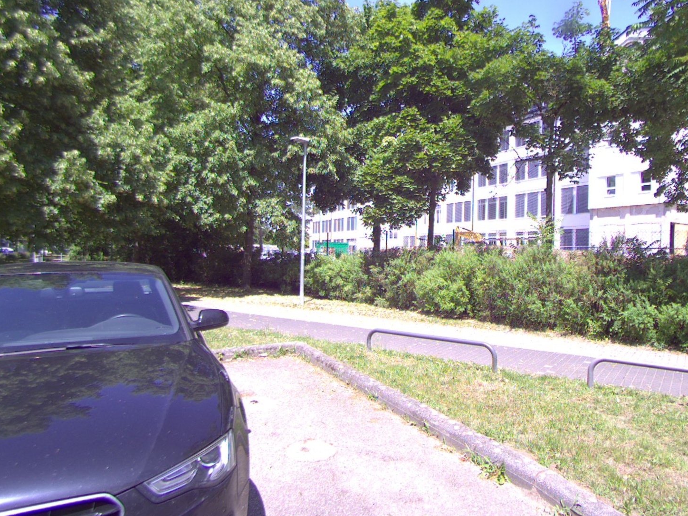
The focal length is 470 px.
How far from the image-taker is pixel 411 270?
1241cm

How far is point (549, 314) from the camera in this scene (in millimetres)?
9384

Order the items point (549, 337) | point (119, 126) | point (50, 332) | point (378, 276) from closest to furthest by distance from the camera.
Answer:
point (50, 332) → point (549, 337) → point (119, 126) → point (378, 276)

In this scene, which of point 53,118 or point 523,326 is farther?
point 53,118

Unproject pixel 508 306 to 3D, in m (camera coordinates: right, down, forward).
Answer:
(3.48, 0.98, 9.65)

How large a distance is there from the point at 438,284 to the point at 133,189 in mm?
7236

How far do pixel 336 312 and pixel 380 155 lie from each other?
438 centimetres

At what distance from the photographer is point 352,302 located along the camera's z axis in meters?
13.2

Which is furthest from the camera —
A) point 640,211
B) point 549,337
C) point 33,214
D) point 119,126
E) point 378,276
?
point 640,211

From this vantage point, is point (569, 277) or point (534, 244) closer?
point (569, 277)

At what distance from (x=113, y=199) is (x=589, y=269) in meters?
10.7

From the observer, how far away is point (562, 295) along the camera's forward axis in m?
9.17

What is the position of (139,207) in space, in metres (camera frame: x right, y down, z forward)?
(-5.00, -1.18, 11.96)

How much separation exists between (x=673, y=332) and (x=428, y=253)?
630 cm

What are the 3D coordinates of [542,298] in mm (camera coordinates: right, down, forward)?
(4095, 803, 9332)

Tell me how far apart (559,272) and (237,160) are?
973cm

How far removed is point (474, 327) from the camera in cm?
940

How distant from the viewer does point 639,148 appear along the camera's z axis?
29.3 feet

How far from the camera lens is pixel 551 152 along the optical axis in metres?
10.8

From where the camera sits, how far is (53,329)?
14.5ft

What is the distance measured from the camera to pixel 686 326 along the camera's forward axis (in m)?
7.56

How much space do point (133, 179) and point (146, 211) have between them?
1308 millimetres
